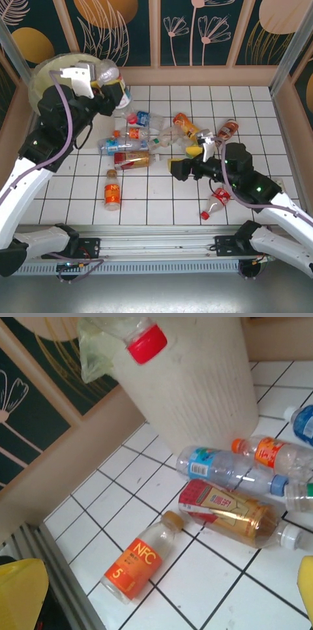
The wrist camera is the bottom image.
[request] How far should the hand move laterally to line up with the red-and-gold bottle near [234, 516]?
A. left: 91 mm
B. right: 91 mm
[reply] B.
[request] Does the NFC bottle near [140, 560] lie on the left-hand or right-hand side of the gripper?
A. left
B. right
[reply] A.
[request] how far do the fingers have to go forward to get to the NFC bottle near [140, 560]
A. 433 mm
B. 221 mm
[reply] B.
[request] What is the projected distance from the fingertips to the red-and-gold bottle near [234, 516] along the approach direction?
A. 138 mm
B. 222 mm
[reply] B.
